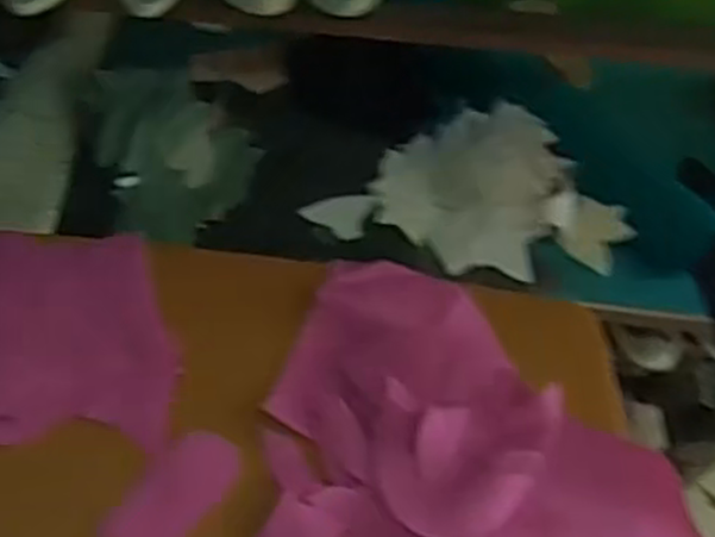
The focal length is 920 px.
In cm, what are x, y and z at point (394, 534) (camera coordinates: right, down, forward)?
(2.5, 21.2, 76.9)

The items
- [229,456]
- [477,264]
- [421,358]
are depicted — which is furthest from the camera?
[477,264]

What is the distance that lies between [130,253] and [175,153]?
0.606 ft

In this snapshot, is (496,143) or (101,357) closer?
(101,357)

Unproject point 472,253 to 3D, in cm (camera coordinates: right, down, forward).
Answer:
(12.5, -1.9, 108.9)

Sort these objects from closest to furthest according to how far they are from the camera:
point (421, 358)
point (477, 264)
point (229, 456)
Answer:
point (229, 456) → point (421, 358) → point (477, 264)

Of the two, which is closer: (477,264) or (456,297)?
(456,297)

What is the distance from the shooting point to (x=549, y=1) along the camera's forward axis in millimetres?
1306

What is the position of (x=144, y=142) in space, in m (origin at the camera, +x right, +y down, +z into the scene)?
(-0.241, -0.142, 1.005)

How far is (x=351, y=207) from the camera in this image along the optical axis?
40.79 inches

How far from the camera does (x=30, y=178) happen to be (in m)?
0.943

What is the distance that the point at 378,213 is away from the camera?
105.2cm

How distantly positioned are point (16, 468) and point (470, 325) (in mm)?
454

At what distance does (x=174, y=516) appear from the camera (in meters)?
0.745

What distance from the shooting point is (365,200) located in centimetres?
104.9

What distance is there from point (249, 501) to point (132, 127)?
1.498 ft

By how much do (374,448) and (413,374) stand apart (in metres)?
0.082

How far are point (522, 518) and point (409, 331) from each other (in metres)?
0.183

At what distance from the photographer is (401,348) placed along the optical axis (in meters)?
0.859

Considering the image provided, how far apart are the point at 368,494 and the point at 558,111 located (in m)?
0.522

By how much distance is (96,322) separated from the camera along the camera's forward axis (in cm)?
82.4

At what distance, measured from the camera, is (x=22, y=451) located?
86.0 cm

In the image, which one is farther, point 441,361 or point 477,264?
point 477,264
